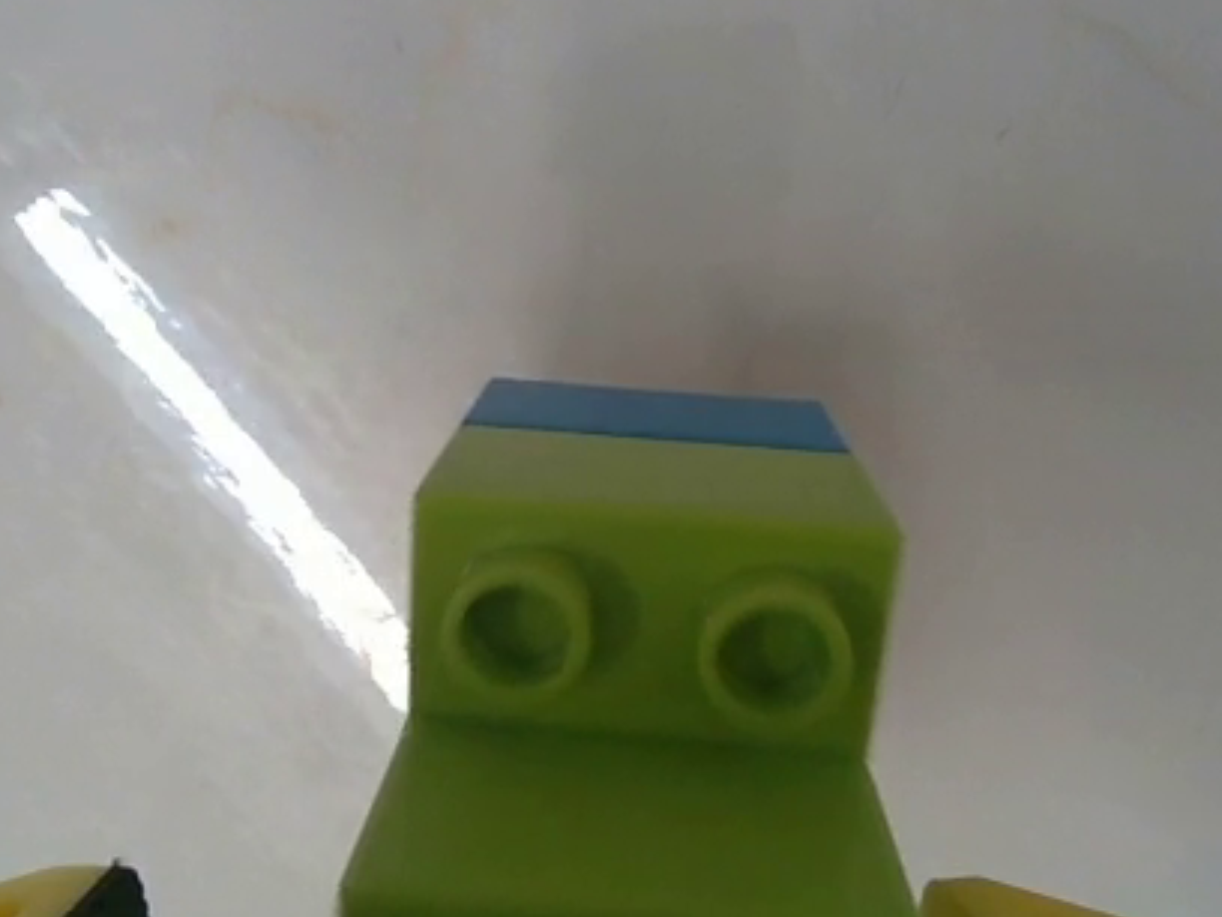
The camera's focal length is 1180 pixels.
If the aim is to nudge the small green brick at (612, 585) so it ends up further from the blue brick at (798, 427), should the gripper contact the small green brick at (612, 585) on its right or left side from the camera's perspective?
right

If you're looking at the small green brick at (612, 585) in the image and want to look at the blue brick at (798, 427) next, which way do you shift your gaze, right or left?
right

